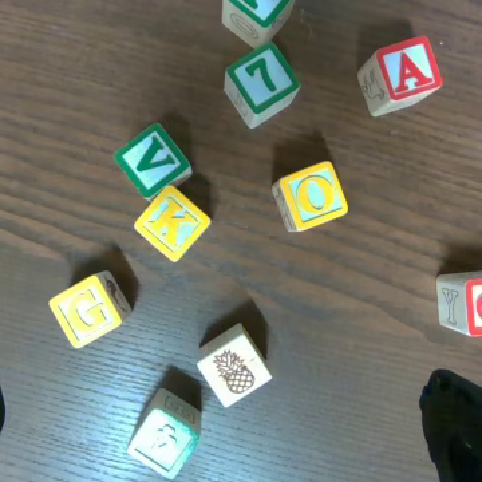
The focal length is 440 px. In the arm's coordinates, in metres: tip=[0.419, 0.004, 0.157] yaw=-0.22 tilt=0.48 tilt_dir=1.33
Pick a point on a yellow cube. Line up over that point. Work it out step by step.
Yellow cube: at (173, 221)
Going straight down, the gripper lands at: (202, 303)
Error right in the picture ≈ -0.016 m
Error up in the picture ≈ 0.047 m
Picture right, in the arm's axes = (cos(yaw), sin(yaw)) = (cos(-0.22), sin(-0.22)) = (0.976, -0.218)
Picture up, in the arm's axes = (-sin(yaw), cos(yaw)) = (0.218, 0.976)
Move = error right × picture right + error up × picture up = -0.016 × (0.976, -0.218) + 0.047 × (0.218, 0.976) = (-0.005, 0.049) m
Target = tip + move = (0.419, 0.004) + (-0.005, 0.049) = (0.414, 0.053) m
Distance to move = √((-0.005)² + 0.049²) = 0.049 m
Lined up already (within 0.02 m)? 0.049 ≥ 0.02, so no
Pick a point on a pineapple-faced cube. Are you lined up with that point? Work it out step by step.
Pineapple-faced cube: at (233, 367)
Going straight down, the gripper lands at: (202, 303)
Error right in the picture ≈ 0.017 m
Error up in the picture ≈ -0.029 m
Picture right, in the arm's axes = (cos(yaw), sin(yaw)) = (cos(-0.22), sin(-0.22)) = (0.976, -0.218)
Picture up, in the arm's axes = (-sin(yaw), cos(yaw)) = (0.218, 0.976)
Move = error right × picture right + error up × picture up = 0.017 × (0.976, -0.218) + (-0.029) × (0.218, 0.976) = (0.010, -0.032) m
Target = tip + move = (0.419, 0.004) + (0.010, -0.032) = (0.429, -0.028) m
Distance to move = √(0.010² + (-0.032)²) = 0.034 m
Lined up (within 0.02 m)? 0.034 ≥ 0.02, so no
